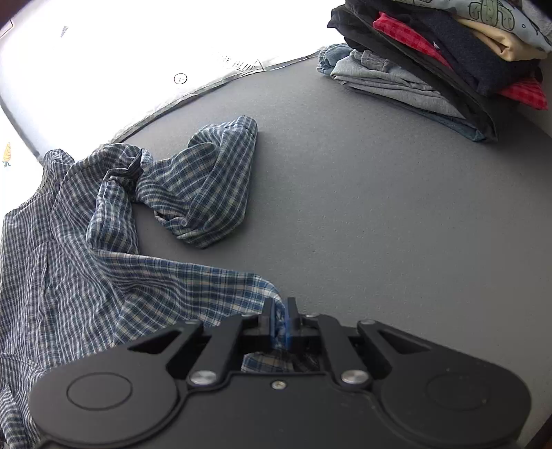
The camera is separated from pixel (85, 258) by 22.6 cm.
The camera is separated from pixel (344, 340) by 7.2 cm.
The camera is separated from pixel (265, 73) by 45.1 cm.
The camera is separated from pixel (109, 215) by 20.8 cm.
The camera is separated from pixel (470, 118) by 22.4 cm.
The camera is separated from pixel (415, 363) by 5.4 cm.
